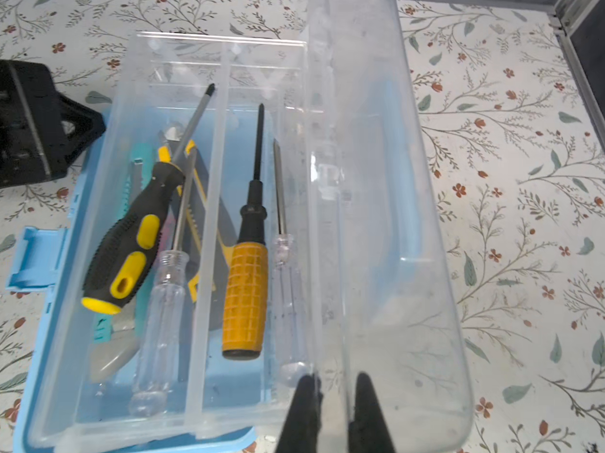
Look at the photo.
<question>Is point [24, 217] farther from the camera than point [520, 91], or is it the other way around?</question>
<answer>Point [520, 91]</answer>
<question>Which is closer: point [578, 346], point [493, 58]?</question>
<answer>Point [578, 346]</answer>
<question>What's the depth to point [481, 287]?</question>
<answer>32.4 cm</answer>
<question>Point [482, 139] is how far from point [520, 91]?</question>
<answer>10.8 cm</answer>
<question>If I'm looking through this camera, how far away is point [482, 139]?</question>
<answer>39.0 cm</answer>
